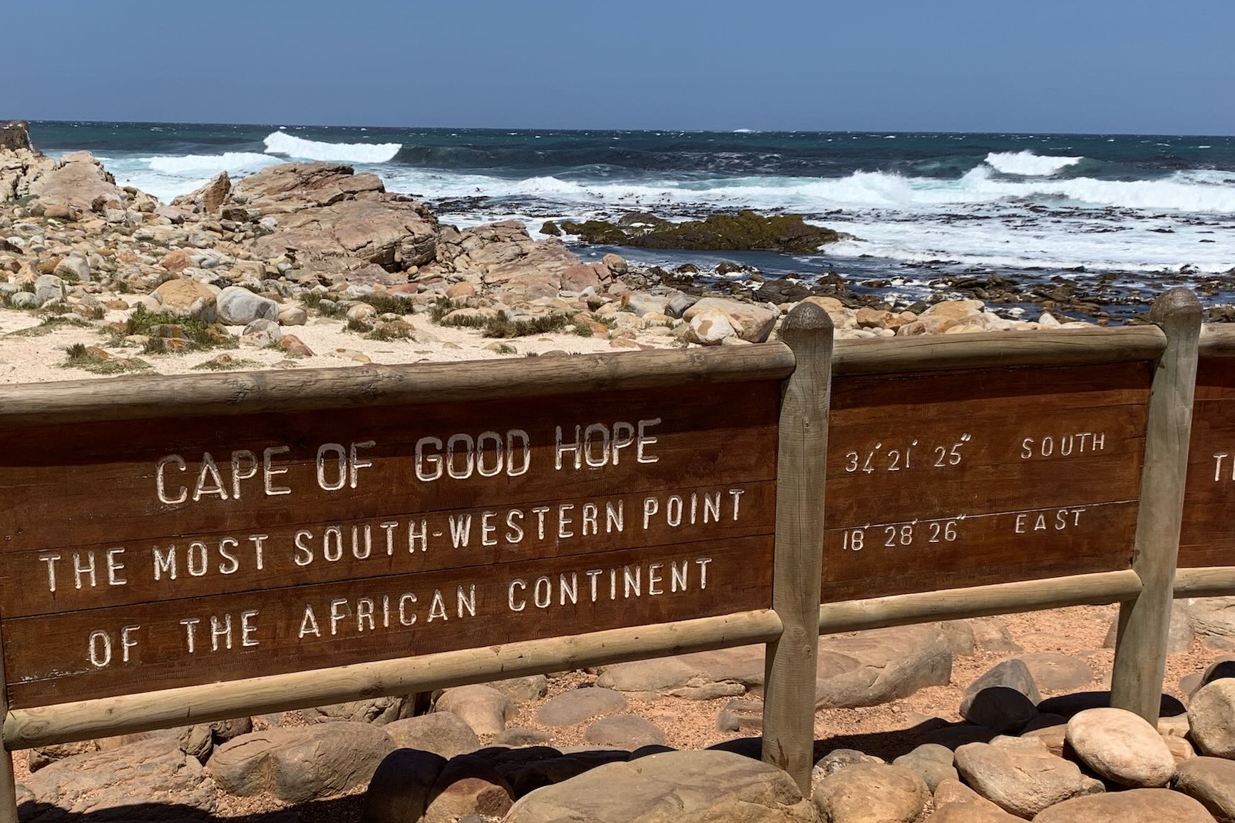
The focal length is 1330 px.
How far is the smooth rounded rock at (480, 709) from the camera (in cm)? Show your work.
Opposite edges: (441, 693), (505, 728)
True size ≈ 30.7 cm
Size in the image = √((505 - 441)² + (728 - 693)²) = 73 px
Depth = focal length · true size / size in the image = 1330 · 30.7 / 73 = 559.3 cm
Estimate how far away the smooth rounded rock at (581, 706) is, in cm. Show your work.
Opposite edges: (537, 719), (621, 694)
True size ≈ 38.0 cm
Size in the image = √((621 - 537)² + (719 - 694)²) = 88 px
Depth = focal length · true size / size in the image = 1330 · 38.0 / 88 = 574.3 cm
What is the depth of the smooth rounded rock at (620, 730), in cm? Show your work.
Opposite edges: (585, 728), (665, 741)
True size ≈ 32.2 cm
Size in the image = √((665 - 585)² + (741 - 728)²) = 81 px
Depth = focal length · true size / size in the image = 1330 · 32.2 / 81 = 528.7 cm
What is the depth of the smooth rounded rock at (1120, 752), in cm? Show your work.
Opposite edges: (1072, 716), (1168, 782)
True size ≈ 37.1 cm
Size in the image = √((1168 - 1072)² + (782 - 716)²) = 116 px
Depth = focal length · true size / size in the image = 1330 · 37.1 / 116 = 425.4 cm
